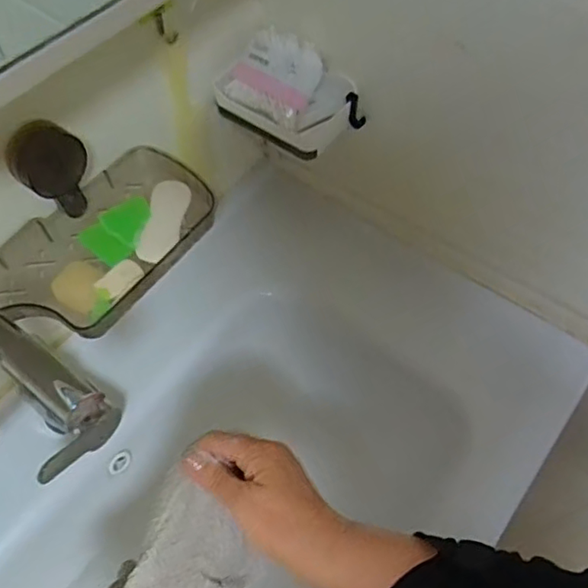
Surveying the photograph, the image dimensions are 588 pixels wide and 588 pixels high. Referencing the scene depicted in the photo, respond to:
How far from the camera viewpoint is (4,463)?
57.8 centimetres

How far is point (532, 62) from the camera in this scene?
22.32 inches

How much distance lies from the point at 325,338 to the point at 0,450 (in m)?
0.363

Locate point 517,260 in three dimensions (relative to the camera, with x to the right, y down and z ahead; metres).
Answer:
(0.248, -0.037, 0.661)

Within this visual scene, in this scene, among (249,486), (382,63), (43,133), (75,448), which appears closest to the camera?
(249,486)

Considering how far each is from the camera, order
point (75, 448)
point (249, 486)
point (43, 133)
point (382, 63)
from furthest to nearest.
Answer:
point (382, 63)
point (75, 448)
point (43, 133)
point (249, 486)

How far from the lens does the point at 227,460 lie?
1.330 ft

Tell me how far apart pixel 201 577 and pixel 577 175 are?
1.635 ft

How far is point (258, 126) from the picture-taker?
2.044 ft

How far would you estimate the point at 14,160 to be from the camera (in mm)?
476

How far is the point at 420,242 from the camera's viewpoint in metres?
0.720

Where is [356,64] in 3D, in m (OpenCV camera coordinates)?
(0.068, -0.249, 0.657)

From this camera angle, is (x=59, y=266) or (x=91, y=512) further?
(x=91, y=512)

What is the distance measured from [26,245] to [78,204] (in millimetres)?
60

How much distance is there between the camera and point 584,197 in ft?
1.947

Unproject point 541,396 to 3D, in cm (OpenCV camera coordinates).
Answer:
(26.6, 11.1, 63.2)

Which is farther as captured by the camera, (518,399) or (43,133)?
(518,399)

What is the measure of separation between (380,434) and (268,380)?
14.6 centimetres

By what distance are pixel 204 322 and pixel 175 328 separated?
0.037 metres

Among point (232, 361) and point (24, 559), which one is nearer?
point (24, 559)

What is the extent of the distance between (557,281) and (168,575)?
49.7 cm

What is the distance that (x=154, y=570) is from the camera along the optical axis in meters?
0.393

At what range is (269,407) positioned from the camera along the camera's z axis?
0.688m
